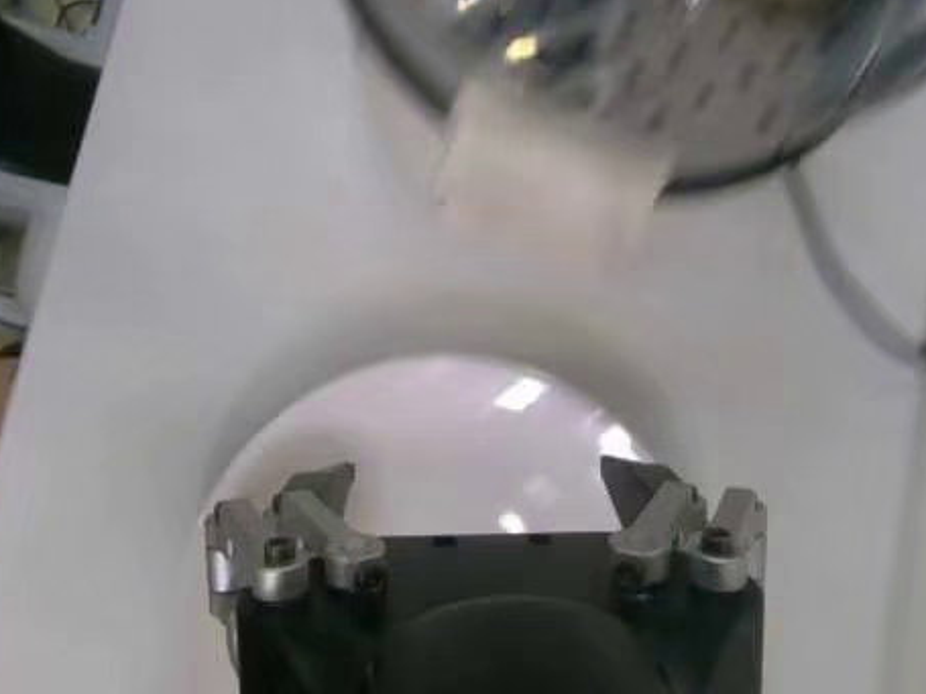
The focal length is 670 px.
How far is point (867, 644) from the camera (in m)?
0.451
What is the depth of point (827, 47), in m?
0.315
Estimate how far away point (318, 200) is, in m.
0.444
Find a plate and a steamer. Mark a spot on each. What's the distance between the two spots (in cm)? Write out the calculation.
Plate: at (420, 434), depth ≈ 42.4 cm
Steamer: at (623, 66), depth ≈ 31.1 cm
Gap in the image plane ≈ 21.4 cm
Depth gap = 42.4 - 31.1 = 11.3 cm
Total distance = sqrt(gap in the image plane^2 + depth gap^2) = sqrt(21.4^2 + 11.3^2) = 24.2 cm
